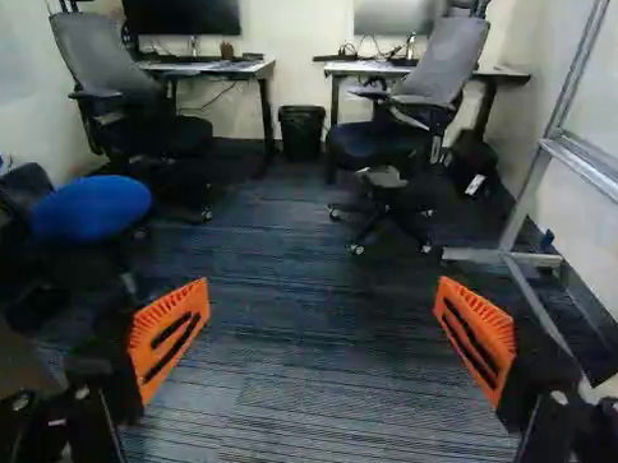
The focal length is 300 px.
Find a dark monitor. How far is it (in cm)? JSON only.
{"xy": [180, 5], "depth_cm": 209.5}
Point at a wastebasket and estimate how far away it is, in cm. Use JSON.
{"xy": [301, 121], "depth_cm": 242.0}
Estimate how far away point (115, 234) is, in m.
0.885
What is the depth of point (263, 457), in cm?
87.2
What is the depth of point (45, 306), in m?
1.262
